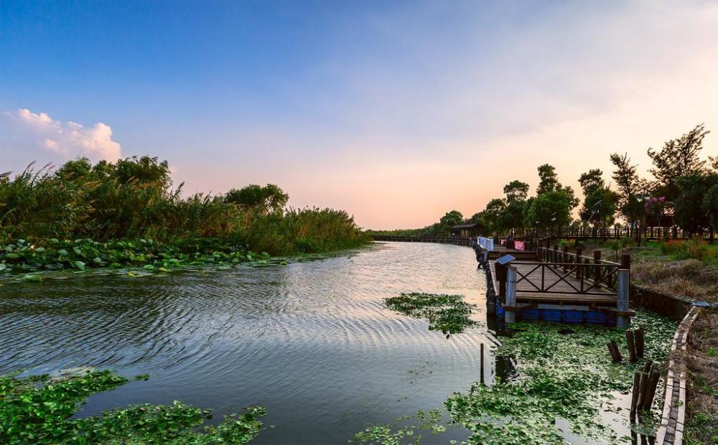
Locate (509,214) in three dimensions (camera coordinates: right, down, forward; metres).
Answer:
(26.63, -1.46, 69.81)

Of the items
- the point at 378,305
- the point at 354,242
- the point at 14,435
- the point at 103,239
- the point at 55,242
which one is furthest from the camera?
the point at 354,242

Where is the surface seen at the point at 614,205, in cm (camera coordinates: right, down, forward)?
(3515, -232, 5431)

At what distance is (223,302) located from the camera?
1448 cm

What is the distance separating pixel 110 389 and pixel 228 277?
46.7ft

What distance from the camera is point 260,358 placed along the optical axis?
8719 millimetres

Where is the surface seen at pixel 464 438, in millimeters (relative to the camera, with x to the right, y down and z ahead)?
(1477, 3031, 5539)

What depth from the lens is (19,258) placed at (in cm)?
1881

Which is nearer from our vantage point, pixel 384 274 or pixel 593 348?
pixel 593 348

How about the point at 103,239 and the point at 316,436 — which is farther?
the point at 103,239

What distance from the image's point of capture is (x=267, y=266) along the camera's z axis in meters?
26.9

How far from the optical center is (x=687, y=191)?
33.2 m

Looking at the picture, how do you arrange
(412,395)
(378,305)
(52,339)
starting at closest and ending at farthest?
(412,395) → (52,339) → (378,305)

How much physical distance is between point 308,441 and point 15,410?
4.09 m

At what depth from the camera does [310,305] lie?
14.9 metres

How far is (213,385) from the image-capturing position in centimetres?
712

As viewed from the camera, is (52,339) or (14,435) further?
(52,339)

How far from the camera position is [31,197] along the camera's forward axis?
2091 centimetres

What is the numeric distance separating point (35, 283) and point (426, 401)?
1701 centimetres

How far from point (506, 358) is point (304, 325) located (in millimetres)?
5738

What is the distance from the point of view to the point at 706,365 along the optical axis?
750 centimetres

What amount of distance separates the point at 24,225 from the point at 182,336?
53.9ft

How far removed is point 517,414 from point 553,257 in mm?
17335
